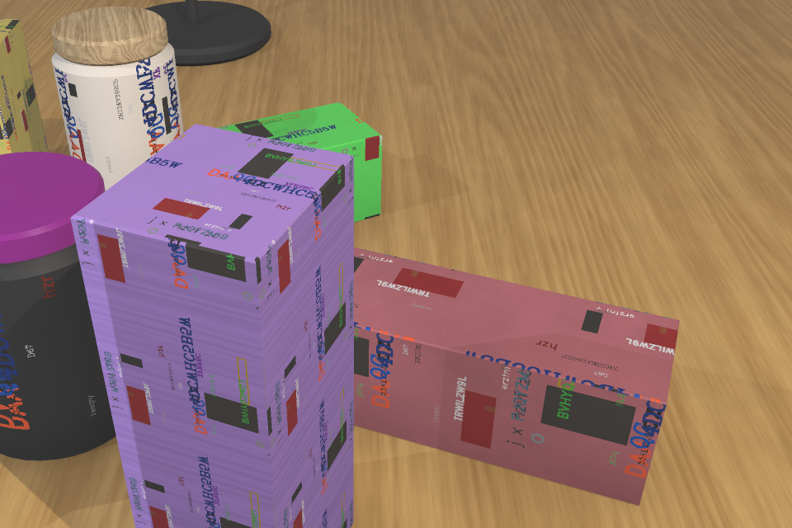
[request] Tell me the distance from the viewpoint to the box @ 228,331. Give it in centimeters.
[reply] Approximately 27.8 cm.
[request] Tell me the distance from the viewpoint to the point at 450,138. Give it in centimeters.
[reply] Approximately 77.5 cm.
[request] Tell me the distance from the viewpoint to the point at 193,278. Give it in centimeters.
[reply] Approximately 27.2 cm.
